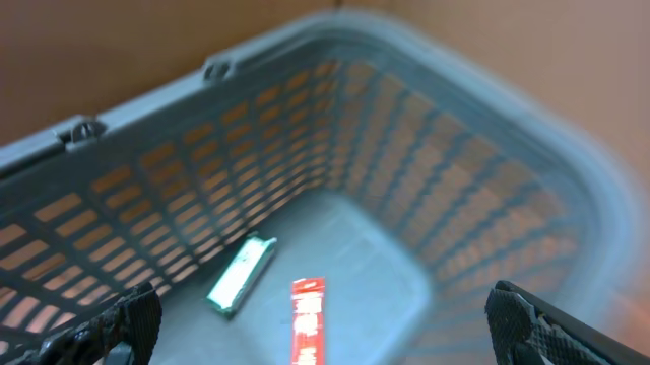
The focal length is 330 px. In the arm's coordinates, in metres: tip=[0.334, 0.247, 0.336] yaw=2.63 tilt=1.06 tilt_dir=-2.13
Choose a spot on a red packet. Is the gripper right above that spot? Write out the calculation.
Red packet: at (308, 292)
Where the gripper would land: below the image
Error right in the image: about 0.008 m
Error up in the image: about 0.095 m
Image right, in the arm's axes = (cos(yaw), sin(yaw)) = (cos(2.63), sin(2.63)) = (-0.872, 0.490)
Image up, in the arm's axes = (-sin(yaw), cos(yaw)) = (-0.490, -0.872)
Move = error right * image right + error up * image up = 0.008 * (-0.872, 0.490) + 0.095 * (-0.490, -0.872) = (-0.054, -0.079) m
Target = tip + move = (0.334, 0.247) + (-0.054, -0.079) = (0.280, 0.168) m
Distance to move = sqrt((-0.054)^2 + (-0.079)^2) = 0.096 m
Lined up (within 0.02 m)? 0.096 >= 0.02, so no
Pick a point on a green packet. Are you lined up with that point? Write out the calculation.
Green packet: at (254, 257)
Where the gripper would land: below the image
Error right in the image: about -0.061 m
Error up in the image: about 0.131 m
Image right, in the arm's axes = (cos(yaw), sin(yaw)) = (cos(2.63), sin(2.63)) = (-0.872, 0.490)
Image up, in the arm's axes = (-sin(yaw), cos(yaw)) = (-0.490, -0.872)
Move = error right * image right + error up * image up = -0.061 * (-0.872, 0.490) + 0.131 * (-0.490, -0.872) = (-0.011, -0.144) m
Target = tip + move = (0.334, 0.247) + (-0.011, -0.144) = (0.323, 0.103) m
Distance to move = sqrt((-0.011)^2 + (-0.144)^2) = 0.144 m
Lined up (within 0.02 m)? 0.144 >= 0.02, so no
